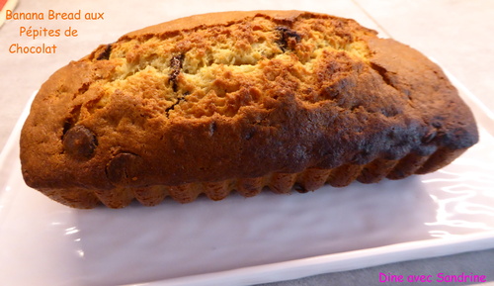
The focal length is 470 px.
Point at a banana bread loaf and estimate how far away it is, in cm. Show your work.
Location: (241, 110)
Edges: (24, 130), (458, 98)
Size in the image = sqrt((458 - 24)**2 + (130 - 98)**2) = 435 px
True size ~ 22.5 cm
Depth = focal length * true size / size in the image = 470 * 22.5 / 435 = 24.3 cm
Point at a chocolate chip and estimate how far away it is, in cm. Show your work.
Location: (124, 169)
Edges: (107, 175), (143, 162)
Size in the image = sqrt((143 - 107)**2 + (175 - 162)**2) = 38 px
True size ~ 1.9 cm
Depth = focal length * true size / size in the image = 470 * 1.9 / 38 = 23.5 cm
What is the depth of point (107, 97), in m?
0.244
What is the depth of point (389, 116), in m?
0.243
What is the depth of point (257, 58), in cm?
25.7
